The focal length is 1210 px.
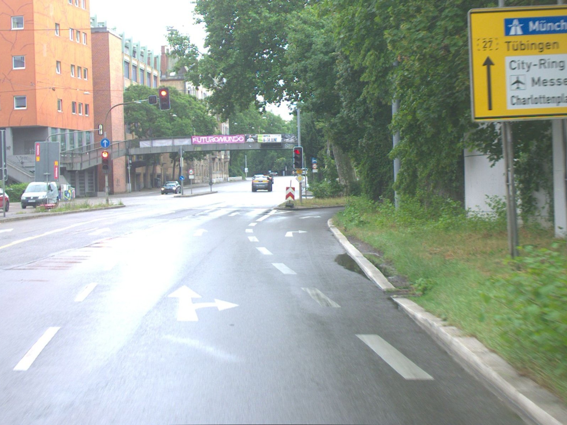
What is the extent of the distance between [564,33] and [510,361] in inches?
279

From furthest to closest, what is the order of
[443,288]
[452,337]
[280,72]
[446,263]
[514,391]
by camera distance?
[280,72], [446,263], [443,288], [452,337], [514,391]

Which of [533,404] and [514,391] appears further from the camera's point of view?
[514,391]

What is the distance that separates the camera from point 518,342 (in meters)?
9.86

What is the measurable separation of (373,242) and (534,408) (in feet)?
72.7

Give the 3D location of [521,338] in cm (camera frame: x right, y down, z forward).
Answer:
(186, 98, 952)

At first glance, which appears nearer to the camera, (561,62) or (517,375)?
(517,375)

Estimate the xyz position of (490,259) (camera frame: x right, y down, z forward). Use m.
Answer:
(3.15, 0.72, 18.58)

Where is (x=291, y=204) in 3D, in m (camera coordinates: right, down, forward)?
(0.42, -0.47, 68.67)

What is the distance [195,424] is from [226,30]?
71.3 metres

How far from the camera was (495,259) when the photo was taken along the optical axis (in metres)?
18.6

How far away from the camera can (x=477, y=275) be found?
1678cm

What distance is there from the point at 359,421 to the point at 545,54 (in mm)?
9159

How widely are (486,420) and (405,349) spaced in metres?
3.52

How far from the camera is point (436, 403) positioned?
8.88 meters

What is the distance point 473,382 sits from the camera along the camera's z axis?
978 cm

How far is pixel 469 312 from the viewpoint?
1318cm

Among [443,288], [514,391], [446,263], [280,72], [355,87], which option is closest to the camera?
[514,391]

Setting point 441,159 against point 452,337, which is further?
point 441,159

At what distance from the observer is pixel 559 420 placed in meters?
7.86

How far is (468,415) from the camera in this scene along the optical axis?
337 inches

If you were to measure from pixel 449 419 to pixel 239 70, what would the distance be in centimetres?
7001

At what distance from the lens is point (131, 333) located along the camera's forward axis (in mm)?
12504
